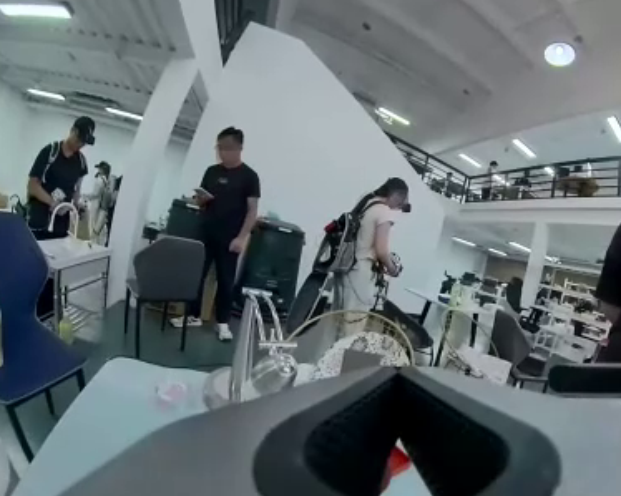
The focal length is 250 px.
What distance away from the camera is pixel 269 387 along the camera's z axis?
0.31 metres

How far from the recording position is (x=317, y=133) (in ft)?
10.28

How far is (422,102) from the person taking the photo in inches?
217.93

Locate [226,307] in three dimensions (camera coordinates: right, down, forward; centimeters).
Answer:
(-70.5, 48.7, 213.3)

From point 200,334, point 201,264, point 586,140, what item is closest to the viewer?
point 201,264

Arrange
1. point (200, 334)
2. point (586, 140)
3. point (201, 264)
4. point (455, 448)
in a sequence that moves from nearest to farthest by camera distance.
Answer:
point (455, 448)
point (201, 264)
point (200, 334)
point (586, 140)

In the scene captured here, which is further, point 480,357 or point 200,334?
point 200,334

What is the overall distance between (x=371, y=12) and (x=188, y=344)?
5973 millimetres

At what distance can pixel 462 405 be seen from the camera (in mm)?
59

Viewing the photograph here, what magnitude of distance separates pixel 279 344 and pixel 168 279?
140.1 centimetres

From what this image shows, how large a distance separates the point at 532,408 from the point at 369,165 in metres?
3.53

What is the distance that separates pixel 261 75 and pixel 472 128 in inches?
180.08

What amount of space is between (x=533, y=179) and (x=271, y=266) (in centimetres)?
509.6

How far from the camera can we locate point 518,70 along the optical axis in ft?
10.79

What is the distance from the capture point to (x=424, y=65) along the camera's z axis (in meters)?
4.49

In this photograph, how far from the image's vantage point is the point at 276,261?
2561 millimetres

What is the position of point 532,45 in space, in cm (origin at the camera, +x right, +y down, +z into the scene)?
(377.1, -393.4, 264.1)

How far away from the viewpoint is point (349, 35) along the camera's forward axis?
4.57m

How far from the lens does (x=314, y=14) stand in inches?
169.70

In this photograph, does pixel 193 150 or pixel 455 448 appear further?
pixel 193 150

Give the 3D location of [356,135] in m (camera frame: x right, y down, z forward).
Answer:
(0.561, -1.552, 3.233)

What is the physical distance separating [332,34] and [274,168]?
13.890 ft
